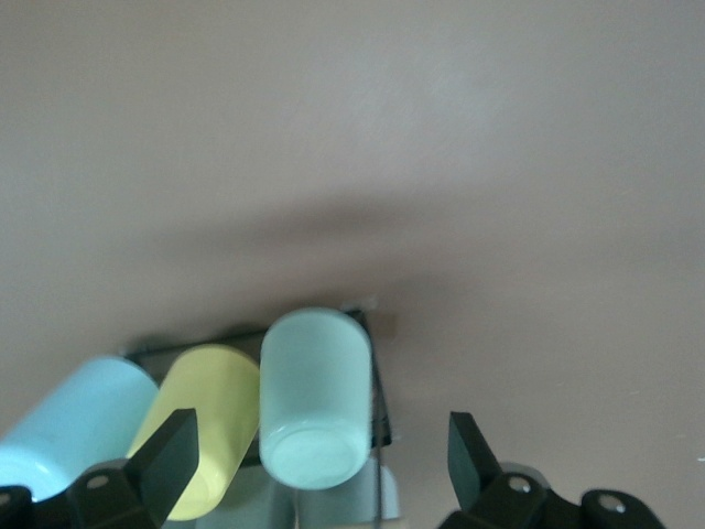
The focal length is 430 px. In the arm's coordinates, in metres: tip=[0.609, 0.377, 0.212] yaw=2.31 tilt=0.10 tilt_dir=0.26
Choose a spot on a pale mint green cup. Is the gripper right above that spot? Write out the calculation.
Pale mint green cup: pixel (316, 352)
Going straight down, the gripper lands at: (343, 328)
Error right in the picture: about -0.015 m
Error up in the picture: about -0.007 m
Picture right, in the arm's axes = (cos(yaw), sin(yaw)) = (cos(2.31), sin(2.31)) = (-0.674, 0.739)
Picture up, in the arm's axes = (-sin(yaw), cos(yaw)) = (-0.739, -0.674)
Move = error right * picture right + error up * picture up = -0.015 * (-0.674, 0.739) + (-0.007) * (-0.739, -0.674) = (0.015, -0.006) m
Goal = tip + move = (0.609, 0.377) + (0.015, -0.006) = (0.624, 0.371) m
Length of the move = sqrt(0.015^2 + (-0.006)^2) = 0.016 m
Lined up (within 0.02 m)? 0.016 < 0.02, so yes
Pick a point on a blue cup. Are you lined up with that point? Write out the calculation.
Blue cup: pixel (84, 424)
Going straight down, the gripper lands at: (343, 328)
Error right in the picture: about -0.159 m
Error up in the picture: about -0.055 m
Picture right, in the arm's axes = (cos(yaw), sin(yaw)) = (cos(2.31), sin(2.31)) = (-0.674, 0.739)
Picture up, in the arm's axes = (-sin(yaw), cos(yaw)) = (-0.739, -0.674)
Move = error right * picture right + error up * picture up = -0.159 * (-0.674, 0.739) + (-0.055) * (-0.739, -0.674) = (0.148, -0.080) m
Goal = tip + move = (0.609, 0.377) + (0.148, -0.080) = (0.757, 0.297) m
Length of the move = sqrt(0.148^2 + (-0.080)^2) = 0.168 m
Lined up (within 0.02 m)? 0.168 >= 0.02, so no
